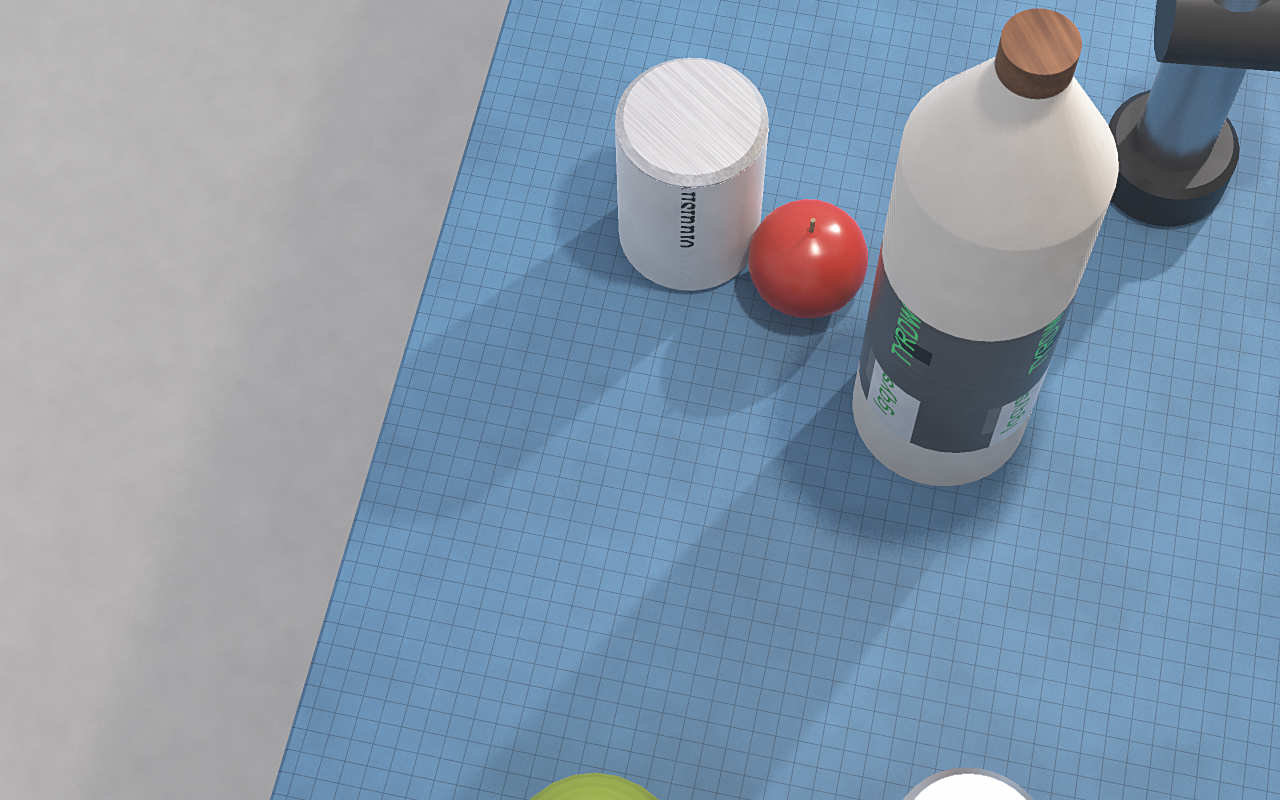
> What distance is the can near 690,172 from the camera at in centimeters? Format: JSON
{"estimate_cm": 97.9}
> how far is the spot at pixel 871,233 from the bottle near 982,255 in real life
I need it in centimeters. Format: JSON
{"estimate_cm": 26.8}
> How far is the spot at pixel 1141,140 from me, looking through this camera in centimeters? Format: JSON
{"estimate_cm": 106.5}
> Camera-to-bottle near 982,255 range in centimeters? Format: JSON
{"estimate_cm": 82.5}
